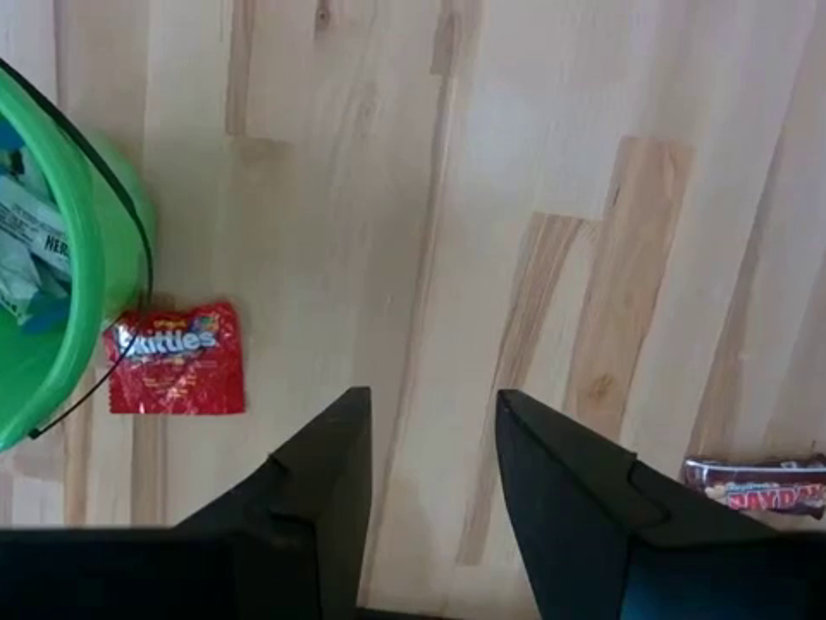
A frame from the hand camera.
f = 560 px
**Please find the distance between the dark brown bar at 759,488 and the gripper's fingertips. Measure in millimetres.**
It measures 326 millimetres.

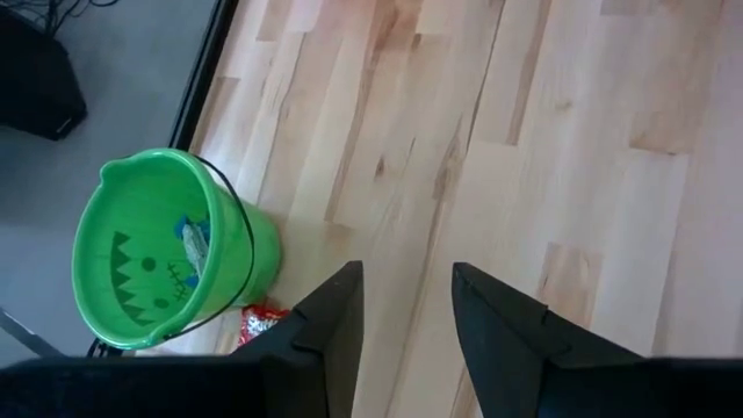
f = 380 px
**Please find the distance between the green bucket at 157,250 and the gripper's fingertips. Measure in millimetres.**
It measures 374 millimetres.

